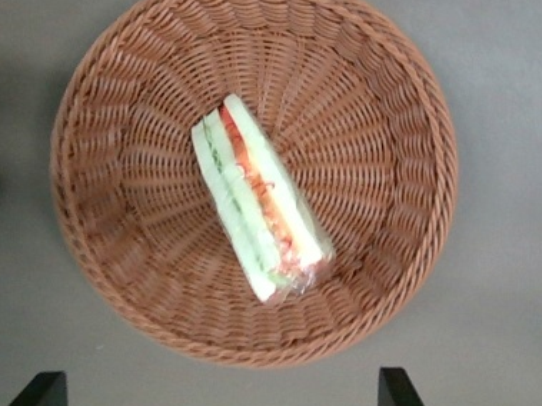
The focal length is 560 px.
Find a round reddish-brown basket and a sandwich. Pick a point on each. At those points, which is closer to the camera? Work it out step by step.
Round reddish-brown basket: at (126, 82), depth ~ 41.4 cm
Sandwich: at (255, 195), depth ~ 36.3 cm
Compare the depths: 36.3 < 41.4
Closer: sandwich
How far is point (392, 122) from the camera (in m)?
0.43
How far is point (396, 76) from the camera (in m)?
0.40
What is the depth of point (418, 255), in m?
0.41
